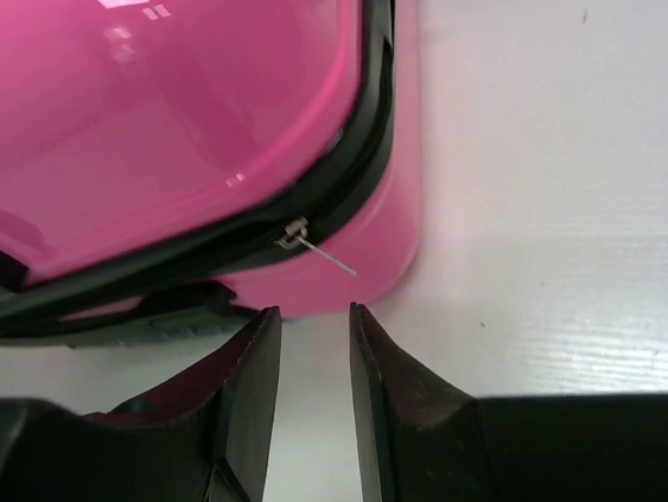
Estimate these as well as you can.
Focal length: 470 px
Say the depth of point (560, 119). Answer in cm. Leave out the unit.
29.5

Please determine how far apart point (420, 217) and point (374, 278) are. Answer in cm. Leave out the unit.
5.7

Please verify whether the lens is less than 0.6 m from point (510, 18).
Yes.

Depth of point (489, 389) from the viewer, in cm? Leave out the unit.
23.3

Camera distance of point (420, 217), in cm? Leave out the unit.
29.1

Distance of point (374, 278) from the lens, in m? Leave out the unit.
0.260

